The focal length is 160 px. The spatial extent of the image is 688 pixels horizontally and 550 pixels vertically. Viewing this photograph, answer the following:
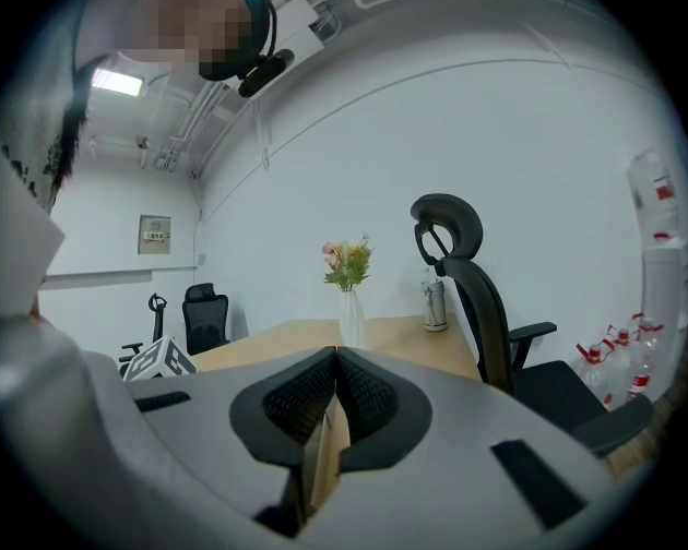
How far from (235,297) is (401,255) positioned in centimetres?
167.7

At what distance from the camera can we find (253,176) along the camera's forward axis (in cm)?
128.0

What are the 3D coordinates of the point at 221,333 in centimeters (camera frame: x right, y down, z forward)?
(-111.7, 54.8, 124.7)

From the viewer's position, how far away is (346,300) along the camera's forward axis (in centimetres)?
44.2

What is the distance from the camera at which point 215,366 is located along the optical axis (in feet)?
1.541

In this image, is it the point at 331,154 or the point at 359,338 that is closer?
the point at 359,338

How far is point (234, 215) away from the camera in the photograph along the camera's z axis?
1473mm

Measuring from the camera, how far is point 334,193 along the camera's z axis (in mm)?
925

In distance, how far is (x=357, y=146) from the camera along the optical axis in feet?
2.705

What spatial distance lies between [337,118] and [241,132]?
1.428 m

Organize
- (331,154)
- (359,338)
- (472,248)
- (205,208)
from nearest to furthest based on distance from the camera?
(472,248), (359,338), (331,154), (205,208)

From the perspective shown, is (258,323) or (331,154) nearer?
(331,154)

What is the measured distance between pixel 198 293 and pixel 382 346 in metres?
1.696

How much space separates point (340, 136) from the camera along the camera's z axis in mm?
866

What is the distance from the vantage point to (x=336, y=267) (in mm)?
444

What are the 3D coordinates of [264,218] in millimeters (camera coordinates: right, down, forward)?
(-656, -466, 1234)

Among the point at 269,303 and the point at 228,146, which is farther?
the point at 228,146

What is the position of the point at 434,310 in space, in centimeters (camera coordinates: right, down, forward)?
(31.1, 12.4, 52.6)

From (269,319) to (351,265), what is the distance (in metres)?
1.178

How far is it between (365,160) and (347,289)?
788mm

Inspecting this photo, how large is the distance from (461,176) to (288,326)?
4.092 feet

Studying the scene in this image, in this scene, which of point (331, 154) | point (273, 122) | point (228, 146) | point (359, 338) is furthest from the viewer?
point (228, 146)

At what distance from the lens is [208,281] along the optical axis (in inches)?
76.03
